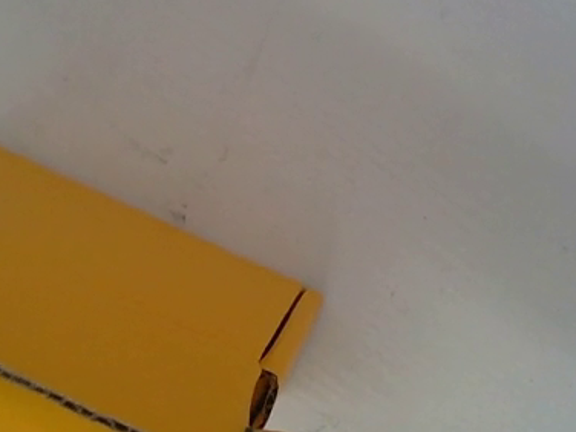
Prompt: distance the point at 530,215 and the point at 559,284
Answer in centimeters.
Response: 2.4 cm

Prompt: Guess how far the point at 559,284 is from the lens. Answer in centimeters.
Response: 19.8 cm

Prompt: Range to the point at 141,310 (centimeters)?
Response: 11.4 cm

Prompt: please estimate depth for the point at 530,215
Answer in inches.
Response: 7.9 in

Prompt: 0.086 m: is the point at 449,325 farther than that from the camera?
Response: yes

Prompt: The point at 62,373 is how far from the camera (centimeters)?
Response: 8.0 cm

